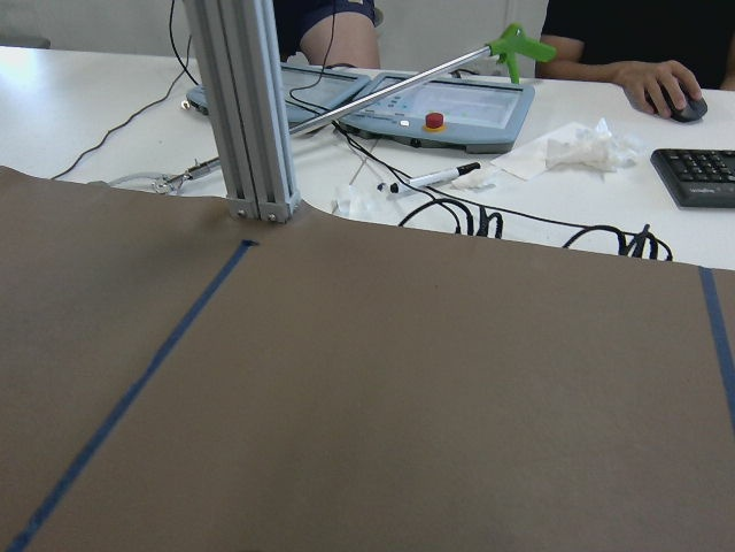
So how far away from us is pixel (x=446, y=357) in this picture? Tell me briefly.

Looks like 39cm.

How far into the scene is pixel (x=378, y=275), counting from the camera? Tell me briefly.

The camera is 46cm from pixel (x=378, y=275).

i need the depth for pixel (x=87, y=359)
Tell me briefly.

Roughly 40cm from the viewpoint.

Is pixel (x=465, y=534) nearer to the point the photo was taken from than pixel (x=121, y=194)? True or false?

True.

Pixel (x=394, y=309) — depth? Tell me briefly.

Approximately 43cm.

What is the depth value of pixel (x=128, y=391)? Tell me briefly.

Pixel (x=128, y=391) sits about 38cm away.

